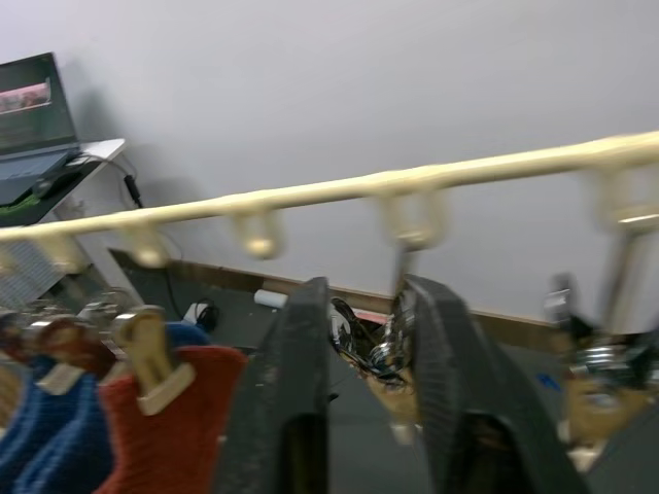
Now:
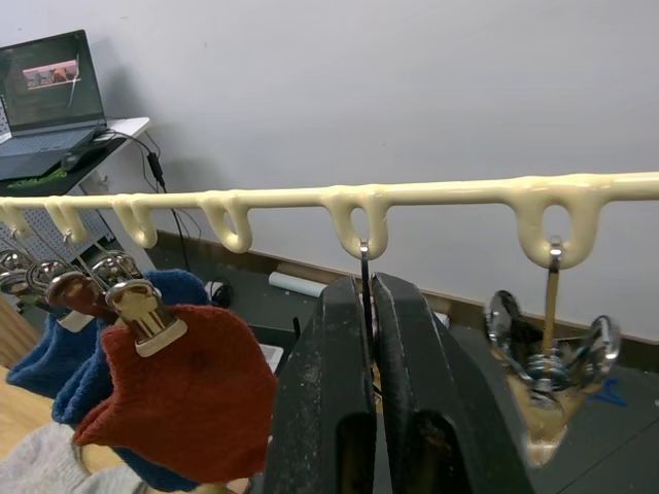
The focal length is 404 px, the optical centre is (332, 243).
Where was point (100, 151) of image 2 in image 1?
[74, 176]
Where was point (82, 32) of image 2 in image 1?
[50, 55]
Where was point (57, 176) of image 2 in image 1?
[28, 203]
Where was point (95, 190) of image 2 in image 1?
[70, 216]
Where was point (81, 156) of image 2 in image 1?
[54, 182]
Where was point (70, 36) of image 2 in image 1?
[37, 59]
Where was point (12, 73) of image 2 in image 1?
out of view
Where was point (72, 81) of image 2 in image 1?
[43, 105]
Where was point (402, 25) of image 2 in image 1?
[377, 38]
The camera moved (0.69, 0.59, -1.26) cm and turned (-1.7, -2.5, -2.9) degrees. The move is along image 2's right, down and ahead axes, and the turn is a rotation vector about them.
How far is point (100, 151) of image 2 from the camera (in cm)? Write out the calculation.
Match in image 1: (74, 176)
Lens distortion: small
With the camera's turn undone = (74, 176) rotated by (1.7, 2.5, 2.9) degrees = (101, 153)
Shift in y = 153 − 151 = 2 px, too small to triangulate
Estimated depth ≈ 90.8 cm
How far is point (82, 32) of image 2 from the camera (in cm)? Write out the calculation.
Match in image 1: (50, 55)
Lens distortion: small
With the camera's turn undone = (50, 55) rotated by (1.7, 2.5, 2.9) degrees = (81, 32)
Shift in x = 81 − 82 = -1 px, too small to triangulate
Estimated depth ≈ 98.6 cm
